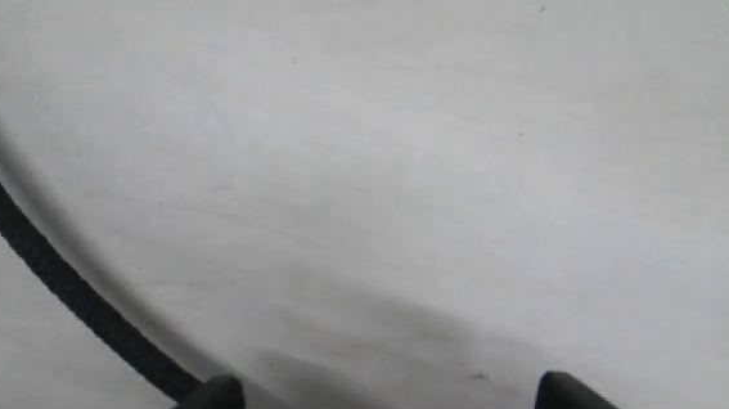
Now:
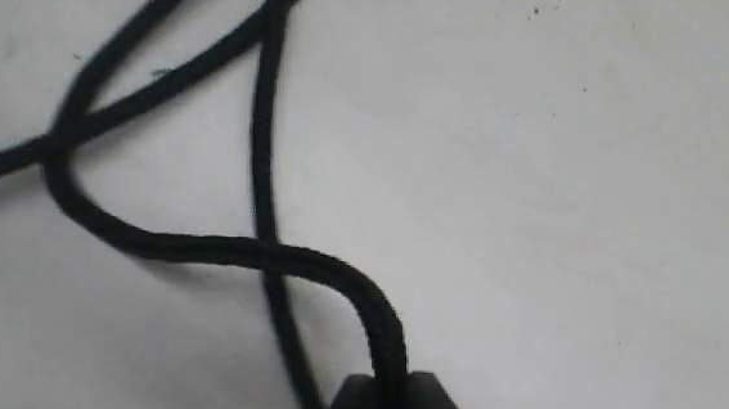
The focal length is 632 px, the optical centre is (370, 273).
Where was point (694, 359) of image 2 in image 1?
[623, 119]
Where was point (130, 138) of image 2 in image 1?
out of view
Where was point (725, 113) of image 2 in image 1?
out of view
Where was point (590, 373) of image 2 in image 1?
[492, 191]
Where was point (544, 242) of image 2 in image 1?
[374, 48]
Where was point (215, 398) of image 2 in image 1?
[47, 395]
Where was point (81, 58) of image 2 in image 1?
out of view
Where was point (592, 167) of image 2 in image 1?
out of view
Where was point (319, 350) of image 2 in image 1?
[145, 295]
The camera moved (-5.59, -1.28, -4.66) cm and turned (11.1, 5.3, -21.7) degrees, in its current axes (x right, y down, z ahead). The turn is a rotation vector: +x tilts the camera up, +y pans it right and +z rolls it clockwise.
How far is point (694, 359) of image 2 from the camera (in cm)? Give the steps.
Match in image 1: (623, 119)
Lens distortion: small
With the camera's turn undone = (623, 119) rotated by (-11.1, -5.3, 21.7) degrees = (570, 333)
Parallax in x = 570 - 694 = -124 px
Pixels from centre = 570 - 370 = 200 px
Depth = (focal length × move right - pixels from centre × move ahead) / parallax = (632 × (-5.59) - 200 × (-4.66)) / (-124) = (-3532.88 - (-932)) / (-124) = -2600.88 / (-124) = 21.0 cm
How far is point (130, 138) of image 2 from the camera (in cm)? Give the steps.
Match in image 1: out of view, so can't triangulate
Estimated depth ≈ 19.0 cm
